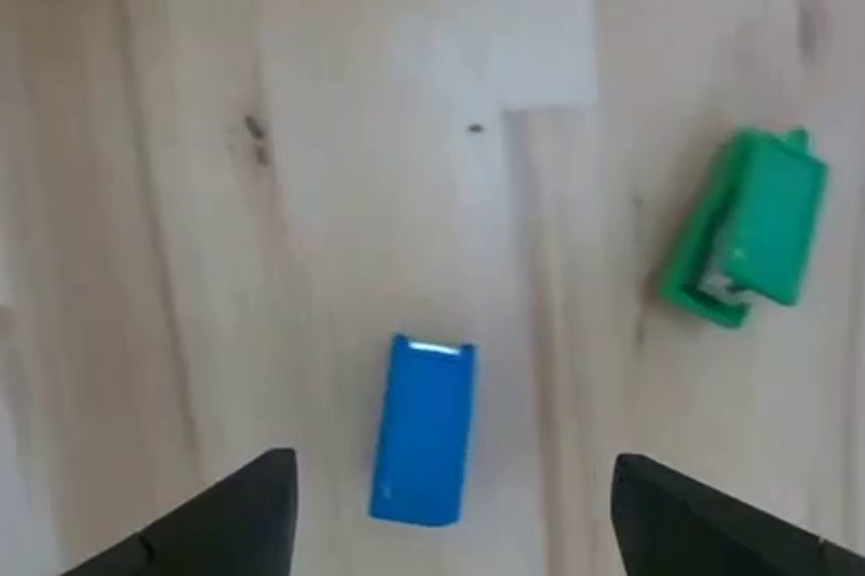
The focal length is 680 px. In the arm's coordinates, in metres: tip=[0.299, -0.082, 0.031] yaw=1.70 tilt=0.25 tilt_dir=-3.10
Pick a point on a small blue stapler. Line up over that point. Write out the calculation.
Small blue stapler: at (424, 427)
Spot straight below the gripper: (442, 444)
Offset right in the picture: about -0.004 m
Offset up in the picture: about 0.003 m
Picture right, in the arm's axes = (cos(yaw), sin(yaw)) = (cos(1.70), sin(1.70)) = (-0.129, 0.992)
Picture up, in the arm's axes = (-sin(yaw), cos(yaw)) = (-0.992, -0.129)
Move = offset right * picture right + offset up * picture up = -0.004 * (-0.129, 0.992) + 0.003 * (-0.992, -0.129) = (-0.002, -0.004) m
Target = tip + move = (0.299, -0.082) + (-0.002, -0.004) = (0.297, -0.086) m
Distance to move = sqrt((-0.002)^2 + (-0.004)^2) = 0.004 m
Lined up before moving (within 0.02 m)? 0.004 < 0.02, so yes
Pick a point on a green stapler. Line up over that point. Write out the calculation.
Green stapler: at (746, 230)
Spot straight below the gripper: (442, 444)
Offset right in the picture: about 0.054 m
Offset up in the picture: about 0.041 m
Picture right, in the arm's axes = (cos(yaw), sin(yaw)) = (cos(1.70), sin(1.70)) = (-0.129, 0.992)
Picture up, in the arm's axes = (-sin(yaw), cos(yaw)) = (-0.992, -0.129)
Move = offset right * picture right + offset up * picture up = 0.054 * (-0.129, 0.992) + 0.041 * (-0.992, -0.129) = (-0.048, 0.048) m
Target = tip + move = (0.299, -0.082) + (-0.048, 0.048) = (0.251, -0.034) m
Distance to move = sqrt((-0.048)^2 + 0.048^2) = 0.068 m
Lined up before moving (within 0.02 m)? 0.068 >= 0.02, so no
